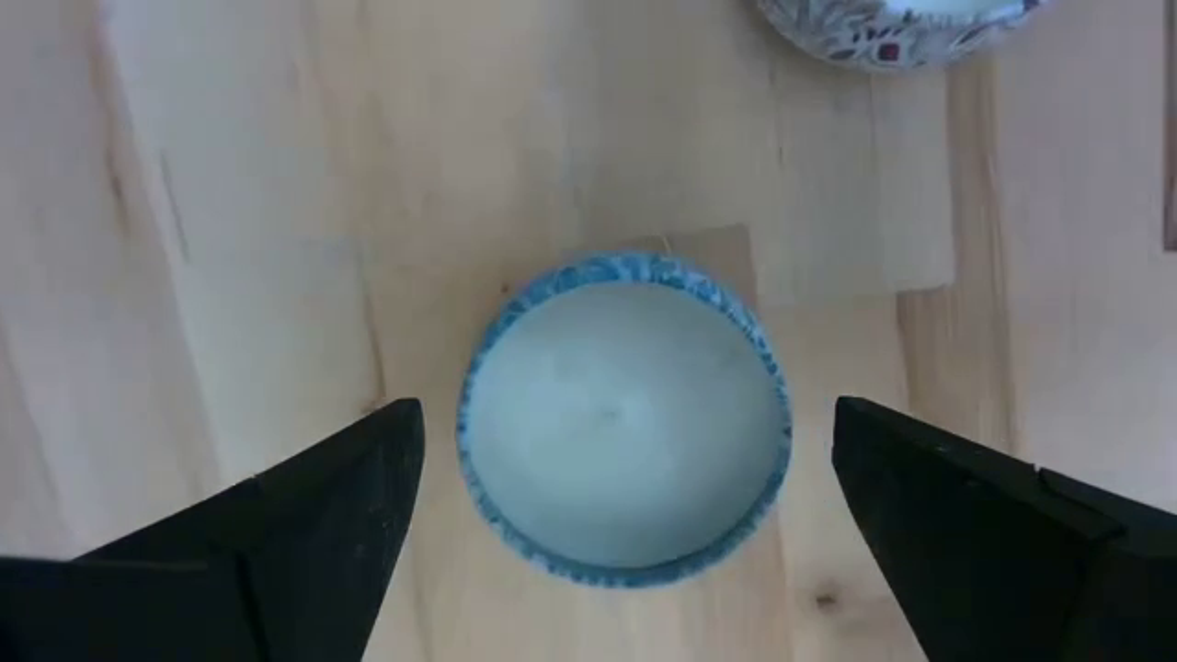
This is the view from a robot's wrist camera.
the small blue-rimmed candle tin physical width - 2.3in
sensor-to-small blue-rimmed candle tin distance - 4.3in
